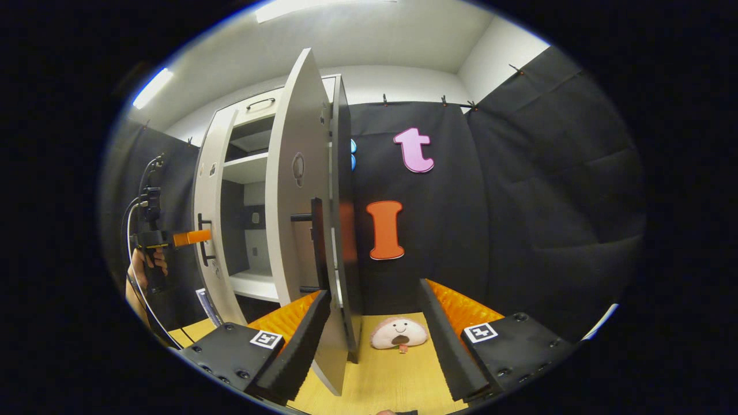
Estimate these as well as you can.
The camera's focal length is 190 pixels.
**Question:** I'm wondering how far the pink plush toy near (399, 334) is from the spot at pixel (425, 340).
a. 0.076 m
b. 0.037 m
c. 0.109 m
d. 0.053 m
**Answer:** c. 0.109 m

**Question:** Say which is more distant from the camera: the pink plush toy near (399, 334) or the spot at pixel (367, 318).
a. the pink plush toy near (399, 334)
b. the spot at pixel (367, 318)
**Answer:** b. the spot at pixel (367, 318)

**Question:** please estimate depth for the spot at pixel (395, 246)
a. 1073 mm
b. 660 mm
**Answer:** b. 660 mm

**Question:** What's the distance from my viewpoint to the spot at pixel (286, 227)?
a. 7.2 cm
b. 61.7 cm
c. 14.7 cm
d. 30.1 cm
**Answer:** c. 14.7 cm

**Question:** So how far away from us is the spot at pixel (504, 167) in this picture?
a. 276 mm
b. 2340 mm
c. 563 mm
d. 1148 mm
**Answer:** c. 563 mm

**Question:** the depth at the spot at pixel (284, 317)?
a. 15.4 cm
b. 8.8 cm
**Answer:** b. 8.8 cm

